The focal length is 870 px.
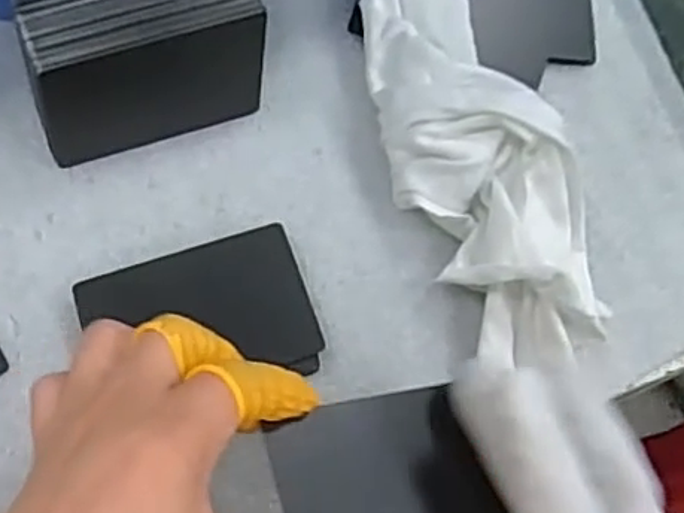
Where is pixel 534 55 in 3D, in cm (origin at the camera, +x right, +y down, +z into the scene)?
(8.0, -8.4, 39.8)

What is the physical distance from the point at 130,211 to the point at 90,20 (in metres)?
0.07

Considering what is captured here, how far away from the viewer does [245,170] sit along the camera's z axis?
354 millimetres

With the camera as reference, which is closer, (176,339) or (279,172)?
(176,339)

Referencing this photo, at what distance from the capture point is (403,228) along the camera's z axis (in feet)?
1.20

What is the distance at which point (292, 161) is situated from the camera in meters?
0.36

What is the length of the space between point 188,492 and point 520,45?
26.1 centimetres

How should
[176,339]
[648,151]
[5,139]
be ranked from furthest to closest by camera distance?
[648,151] > [5,139] > [176,339]

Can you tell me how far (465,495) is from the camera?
28.6 centimetres

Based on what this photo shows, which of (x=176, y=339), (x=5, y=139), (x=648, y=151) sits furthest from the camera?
(x=648, y=151)

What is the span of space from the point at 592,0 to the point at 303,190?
162 mm

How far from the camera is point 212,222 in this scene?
344mm

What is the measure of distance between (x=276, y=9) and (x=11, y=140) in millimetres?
124

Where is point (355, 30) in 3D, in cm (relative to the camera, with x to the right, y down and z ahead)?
(0.4, -9.2, 37.4)

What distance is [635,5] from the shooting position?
0.42m

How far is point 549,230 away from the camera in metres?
0.36

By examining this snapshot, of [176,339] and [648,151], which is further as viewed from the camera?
[648,151]

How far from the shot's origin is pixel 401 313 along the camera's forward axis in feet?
1.17

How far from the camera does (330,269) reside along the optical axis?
353mm

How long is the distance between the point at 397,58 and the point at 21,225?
16.3cm

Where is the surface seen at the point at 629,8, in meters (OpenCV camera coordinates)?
(0.124, -0.108, 0.422)

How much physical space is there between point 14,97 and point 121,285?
3.47 inches
